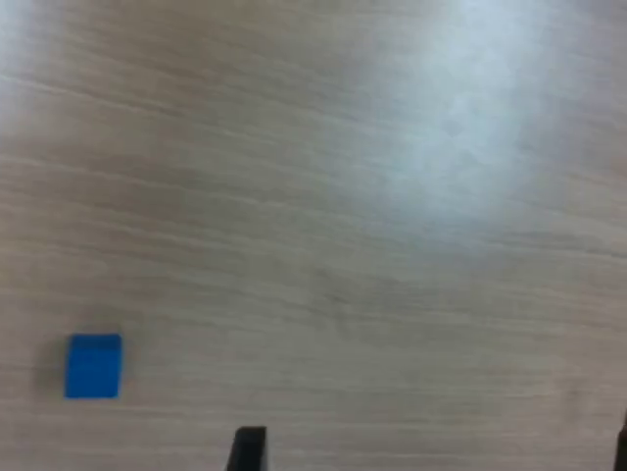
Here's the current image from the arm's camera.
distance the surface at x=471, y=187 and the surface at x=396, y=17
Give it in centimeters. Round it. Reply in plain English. Straight-line distance, the surface at x=471, y=187 to the surface at x=396, y=17: 11 cm.
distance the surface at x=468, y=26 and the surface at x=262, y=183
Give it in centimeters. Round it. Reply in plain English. Straight-line distance, the surface at x=468, y=26 to the surface at x=262, y=183: 16 cm.
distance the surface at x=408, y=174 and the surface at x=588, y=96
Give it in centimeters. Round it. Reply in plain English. Straight-line distance, the surface at x=408, y=174 to the surface at x=588, y=96: 14 cm.
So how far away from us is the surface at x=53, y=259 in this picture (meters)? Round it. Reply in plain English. The range from the camera to the surface at x=53, y=259 is 0.31 m.
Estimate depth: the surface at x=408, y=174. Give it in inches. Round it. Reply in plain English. Measured from the camera, the surface at x=408, y=174 is 14 in away.
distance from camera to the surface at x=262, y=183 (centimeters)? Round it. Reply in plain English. The surface at x=262, y=183 appears at a camera distance of 34 cm.
